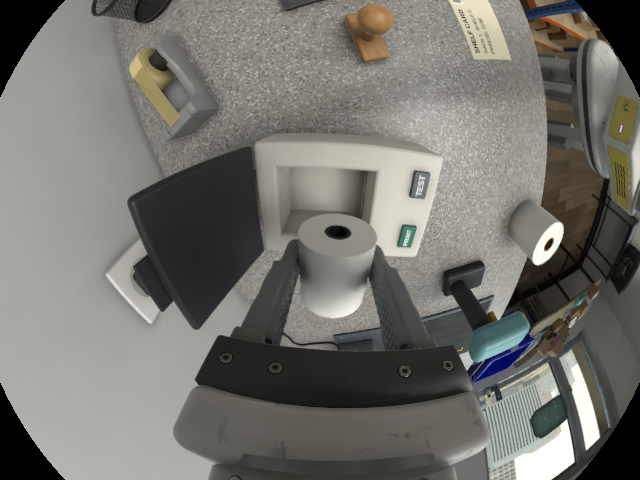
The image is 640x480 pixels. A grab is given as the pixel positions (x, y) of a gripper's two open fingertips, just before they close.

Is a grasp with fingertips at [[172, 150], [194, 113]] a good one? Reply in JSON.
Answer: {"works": false, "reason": "finger_hits_object"}

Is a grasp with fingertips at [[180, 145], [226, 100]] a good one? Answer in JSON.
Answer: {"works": false, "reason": "off_balance"}

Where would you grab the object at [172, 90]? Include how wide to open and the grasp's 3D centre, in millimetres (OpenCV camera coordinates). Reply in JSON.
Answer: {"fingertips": [[163, 123], [208, 76]], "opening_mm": 84, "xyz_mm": [-155, -159, 168]}

